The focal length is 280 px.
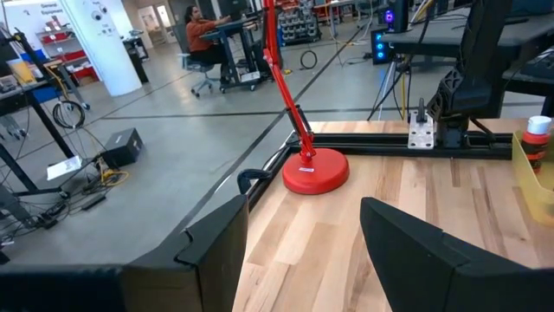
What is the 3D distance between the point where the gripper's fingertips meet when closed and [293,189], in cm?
48.2

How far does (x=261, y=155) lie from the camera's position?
2.490m

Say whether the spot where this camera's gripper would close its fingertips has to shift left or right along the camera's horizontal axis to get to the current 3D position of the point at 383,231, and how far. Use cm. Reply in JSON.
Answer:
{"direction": "right", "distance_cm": 2.2}

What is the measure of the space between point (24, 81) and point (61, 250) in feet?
4.826

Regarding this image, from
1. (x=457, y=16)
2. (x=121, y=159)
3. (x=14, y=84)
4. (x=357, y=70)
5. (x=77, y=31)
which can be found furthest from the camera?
(x=77, y=31)

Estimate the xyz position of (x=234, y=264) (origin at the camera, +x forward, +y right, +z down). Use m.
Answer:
(0.086, -0.014, 0.032)

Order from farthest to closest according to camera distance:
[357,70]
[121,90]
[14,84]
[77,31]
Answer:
[121,90] > [77,31] > [357,70] > [14,84]

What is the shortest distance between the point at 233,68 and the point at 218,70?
3.127ft

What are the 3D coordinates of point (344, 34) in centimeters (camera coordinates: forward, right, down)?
(579.3, 135.9, -257.9)

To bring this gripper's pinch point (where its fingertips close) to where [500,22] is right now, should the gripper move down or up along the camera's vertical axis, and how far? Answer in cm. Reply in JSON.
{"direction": "up", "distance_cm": 22.0}

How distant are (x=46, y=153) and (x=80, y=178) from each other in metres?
1.126

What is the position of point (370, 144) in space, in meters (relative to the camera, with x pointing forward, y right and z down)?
(0.665, 0.217, -0.034)

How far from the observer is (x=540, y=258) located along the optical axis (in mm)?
362

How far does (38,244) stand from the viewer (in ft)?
6.746

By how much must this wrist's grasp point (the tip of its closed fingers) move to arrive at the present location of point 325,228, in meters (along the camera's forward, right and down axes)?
(0.377, 0.070, 0.102)

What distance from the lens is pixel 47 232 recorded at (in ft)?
7.097

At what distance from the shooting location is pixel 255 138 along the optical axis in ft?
9.201

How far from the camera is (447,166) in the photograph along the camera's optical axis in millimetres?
555

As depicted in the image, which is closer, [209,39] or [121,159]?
[121,159]

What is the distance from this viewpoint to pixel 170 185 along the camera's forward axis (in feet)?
7.776

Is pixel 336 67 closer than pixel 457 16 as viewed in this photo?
No

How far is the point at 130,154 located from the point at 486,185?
10.031ft

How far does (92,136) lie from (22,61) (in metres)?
1.435

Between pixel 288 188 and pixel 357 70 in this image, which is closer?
pixel 288 188

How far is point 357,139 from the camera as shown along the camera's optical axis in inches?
27.31

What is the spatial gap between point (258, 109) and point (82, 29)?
3.802m

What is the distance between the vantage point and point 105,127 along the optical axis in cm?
405.4
